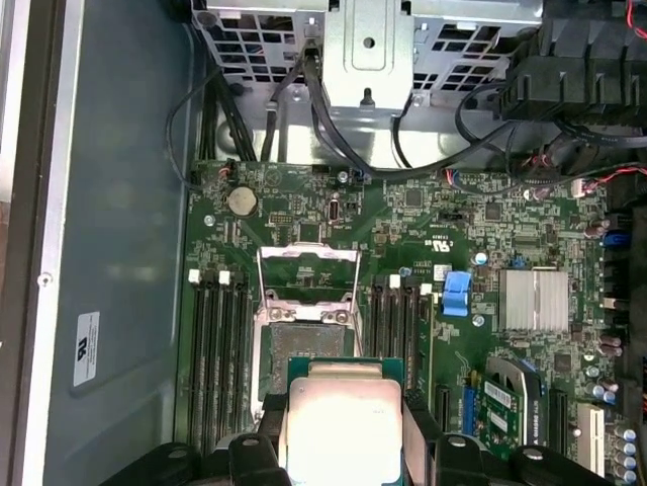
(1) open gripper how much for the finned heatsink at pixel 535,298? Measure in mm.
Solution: 46
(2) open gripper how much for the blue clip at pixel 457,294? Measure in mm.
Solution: 18
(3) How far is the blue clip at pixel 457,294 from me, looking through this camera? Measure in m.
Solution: 0.281
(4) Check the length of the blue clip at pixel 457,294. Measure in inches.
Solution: 1.2
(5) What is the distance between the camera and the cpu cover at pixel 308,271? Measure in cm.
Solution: 28.6
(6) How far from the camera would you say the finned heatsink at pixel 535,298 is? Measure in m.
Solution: 0.273
